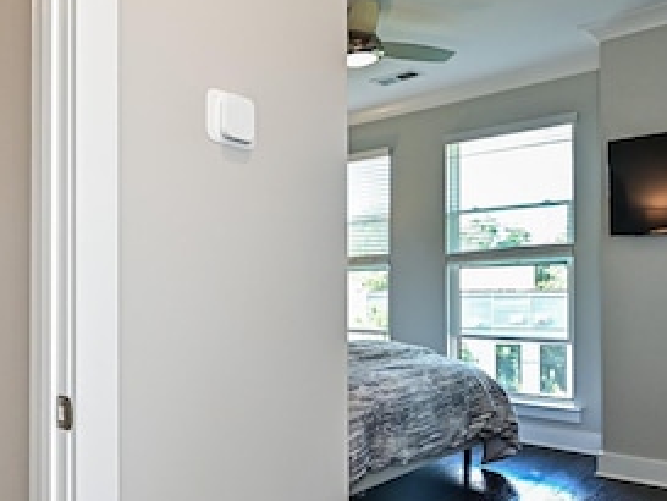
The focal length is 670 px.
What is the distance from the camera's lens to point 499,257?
17.7ft

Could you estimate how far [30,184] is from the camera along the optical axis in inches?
47.6

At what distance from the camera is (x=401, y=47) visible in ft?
12.6

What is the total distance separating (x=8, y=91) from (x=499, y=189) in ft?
14.7

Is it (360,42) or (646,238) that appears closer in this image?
(360,42)

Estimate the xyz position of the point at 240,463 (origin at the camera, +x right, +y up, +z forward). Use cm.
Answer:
(-20, -44, 137)

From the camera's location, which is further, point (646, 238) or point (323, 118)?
point (646, 238)

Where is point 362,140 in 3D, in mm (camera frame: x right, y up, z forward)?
(185, 944, 6120)

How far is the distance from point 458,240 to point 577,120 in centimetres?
113

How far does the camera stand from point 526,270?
5334 millimetres

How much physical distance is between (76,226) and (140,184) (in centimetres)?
17

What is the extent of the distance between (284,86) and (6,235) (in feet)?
2.29

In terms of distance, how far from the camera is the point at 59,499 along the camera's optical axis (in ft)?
3.40

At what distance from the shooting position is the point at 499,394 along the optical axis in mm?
4166

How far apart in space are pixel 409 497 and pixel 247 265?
2.65 metres

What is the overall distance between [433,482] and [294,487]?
2.66m

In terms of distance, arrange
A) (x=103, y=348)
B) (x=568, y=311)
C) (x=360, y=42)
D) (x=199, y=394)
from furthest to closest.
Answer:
(x=568, y=311) > (x=360, y=42) > (x=199, y=394) > (x=103, y=348)

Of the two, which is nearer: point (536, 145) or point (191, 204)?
point (191, 204)

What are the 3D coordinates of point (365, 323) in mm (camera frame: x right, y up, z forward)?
(213, -645, 6095)

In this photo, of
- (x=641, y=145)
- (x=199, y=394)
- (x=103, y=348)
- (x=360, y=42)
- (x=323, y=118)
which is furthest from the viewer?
(x=641, y=145)

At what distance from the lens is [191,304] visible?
50.0 inches

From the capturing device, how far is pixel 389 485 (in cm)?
389

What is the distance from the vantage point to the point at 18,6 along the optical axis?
138 centimetres
